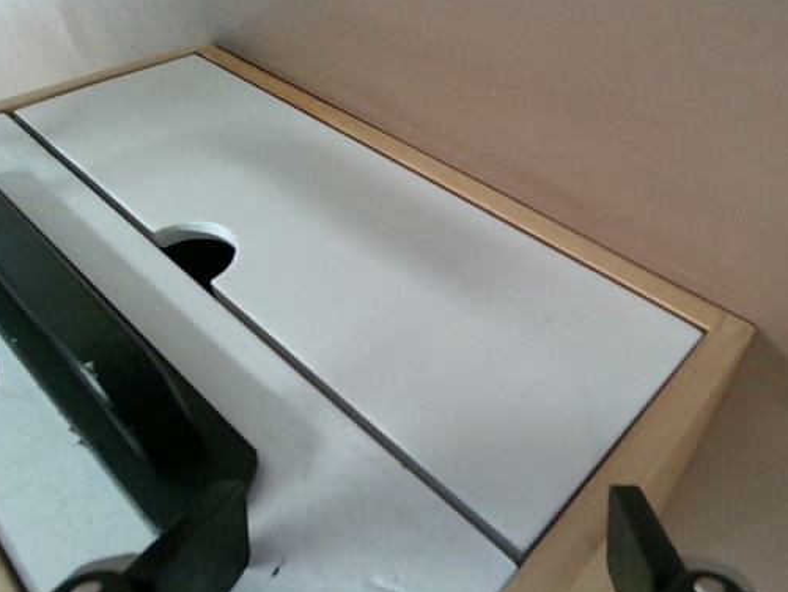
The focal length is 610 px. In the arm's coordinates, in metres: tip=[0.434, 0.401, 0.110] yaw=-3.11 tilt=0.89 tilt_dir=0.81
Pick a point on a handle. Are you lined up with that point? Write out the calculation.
Handle: at (95, 369)
Going straight down, the gripper lands at: (635, 294)
Offset right in the picture ≈ -0.071 m
Offset up in the picture ≈ 0.036 m (as if seen from straight overhead; perspective puts the point's pixel below the landing spot)
Picture right, in the arm's axes = (cos(yaw), sin(yaw)) = (cos(-3.11), sin(-3.11)) = (-1.000, -0.032)
Picture up, in the arm's axes = (-sin(yaw), cos(yaw)) = (0.032, -1.000)
Move = offset right × picture right + offset up × picture up = -0.071 × (-1.000, -0.032) + 0.036 × (0.032, -1.000) = (0.072, -0.034) m
New position = tip + move = (0.434, 0.401) + (0.072, -0.034) = (0.506, 0.367) m
Distance to move = √(0.072² + (-0.034)²) = 0.080 m
Lined up (within 0.02 m)? 0.080 ≥ 0.02, so no
